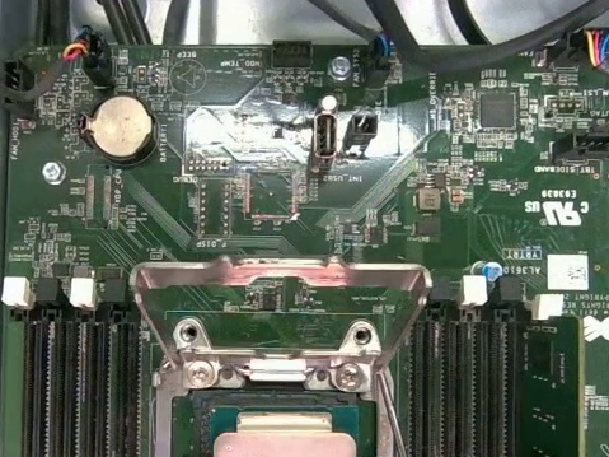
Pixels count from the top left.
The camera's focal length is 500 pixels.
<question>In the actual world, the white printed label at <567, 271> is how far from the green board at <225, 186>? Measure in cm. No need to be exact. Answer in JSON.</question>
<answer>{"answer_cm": 12}</answer>
